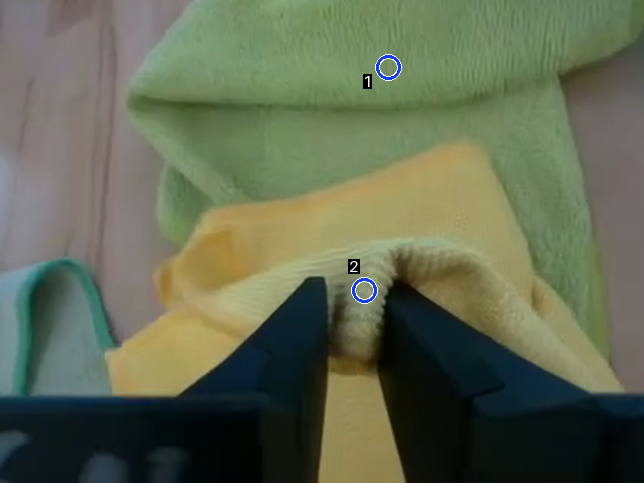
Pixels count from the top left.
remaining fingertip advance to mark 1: 0.119 meters
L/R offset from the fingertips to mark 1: 0.026 meters to the right
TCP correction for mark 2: 0.002 meters to the right, 0.010 meters up
